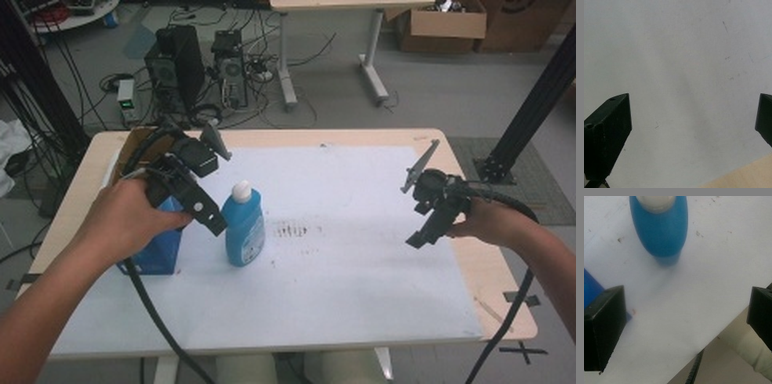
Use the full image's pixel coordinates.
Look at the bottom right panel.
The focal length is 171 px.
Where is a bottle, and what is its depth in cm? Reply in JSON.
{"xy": [661, 226], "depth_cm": 14.4}
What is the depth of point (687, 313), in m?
0.322
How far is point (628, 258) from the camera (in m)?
0.316
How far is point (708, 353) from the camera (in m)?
1.059
